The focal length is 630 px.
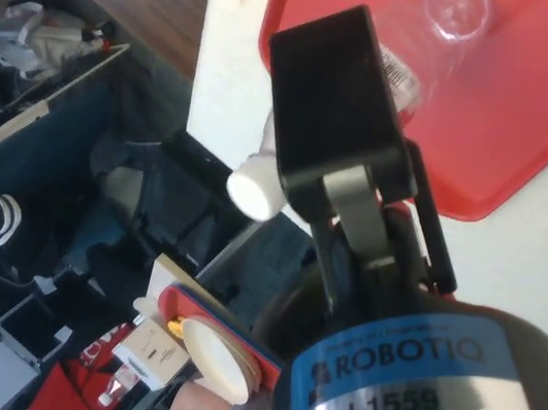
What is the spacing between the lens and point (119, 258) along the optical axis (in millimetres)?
2956

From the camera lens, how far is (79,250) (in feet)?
7.19

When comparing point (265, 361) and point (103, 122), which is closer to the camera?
point (265, 361)

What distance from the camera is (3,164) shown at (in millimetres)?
1969

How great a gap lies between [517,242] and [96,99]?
6.004ft

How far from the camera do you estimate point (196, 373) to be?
1.90 m

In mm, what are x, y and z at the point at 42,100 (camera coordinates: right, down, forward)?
(-811, -367, 2262)

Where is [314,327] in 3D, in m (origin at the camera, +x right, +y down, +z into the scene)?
(0.120, 0.365, 1.859)

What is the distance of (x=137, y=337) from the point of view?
1.51m

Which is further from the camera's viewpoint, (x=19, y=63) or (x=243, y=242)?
(x=19, y=63)

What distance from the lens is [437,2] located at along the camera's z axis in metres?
0.44

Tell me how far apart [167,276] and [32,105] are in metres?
1.25

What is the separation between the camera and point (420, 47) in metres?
0.40

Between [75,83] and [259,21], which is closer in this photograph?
[259,21]

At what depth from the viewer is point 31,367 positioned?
4437 millimetres

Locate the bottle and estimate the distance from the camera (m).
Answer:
[446,10], 0.439 m

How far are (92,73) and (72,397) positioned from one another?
145.5 cm

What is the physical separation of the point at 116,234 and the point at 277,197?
2.00 metres
